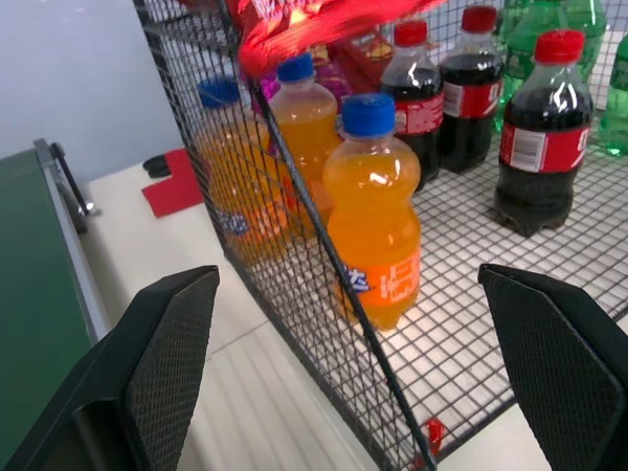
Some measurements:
> Okay, pixel (125, 404) versus pixel (393, 457): which one's closer to the camera?
pixel (125, 404)
> Does pixel (69, 275) lie farther from the camera than pixel (103, 222)? Answer yes or no.
no
> Please compute the straight-line distance between pixel (393, 457) and pixel (103, 222). Round it.
0.39 m
> Camera-to-pixel (315, 29) range? Round it.
0.13 m
